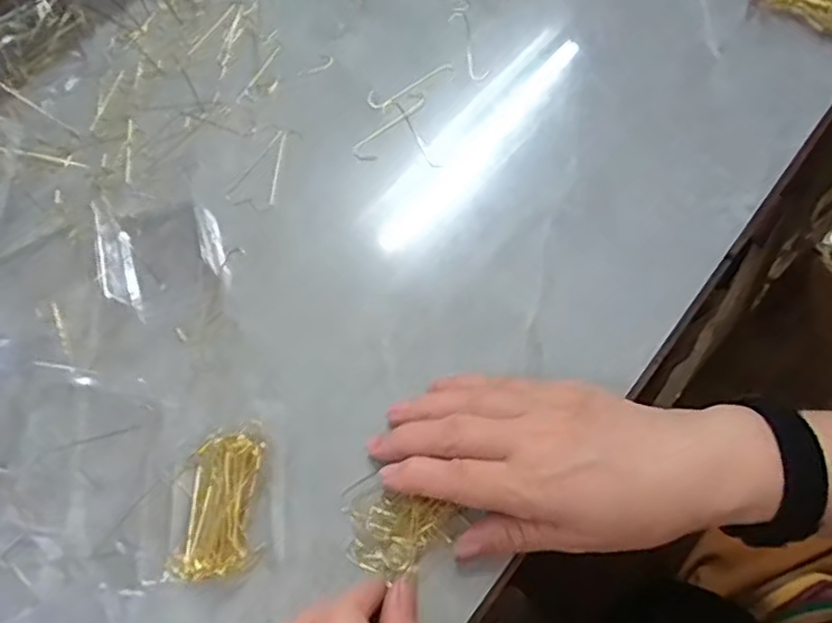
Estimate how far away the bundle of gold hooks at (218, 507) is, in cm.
34.7
